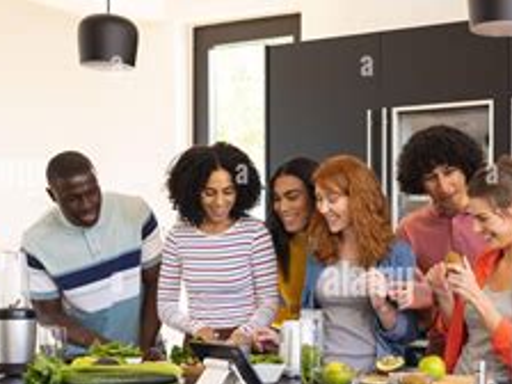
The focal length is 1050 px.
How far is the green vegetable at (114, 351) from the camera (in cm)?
285.5
